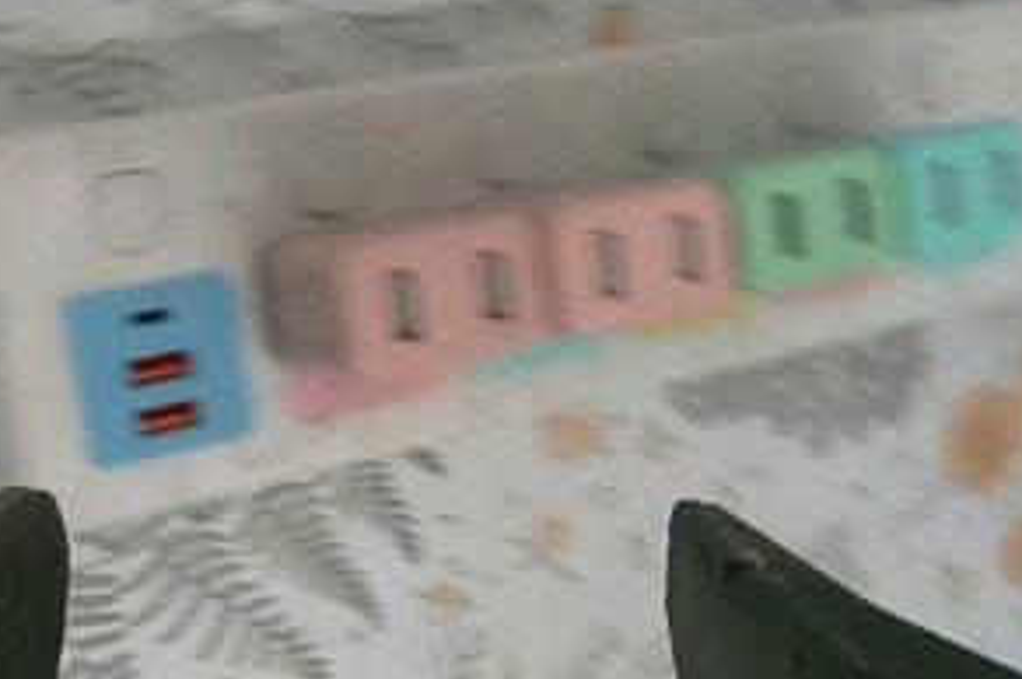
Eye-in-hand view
If the power strip at (134,292) were used as a stand-in for the size of the blue USB block at (159,365), would that overestimate or underestimate the size of the blue USB block at (159,365)?
Overestimate
Which vertical rule-of-thirds line is the blue USB block at (159,365) nearer to: left or right?
Left
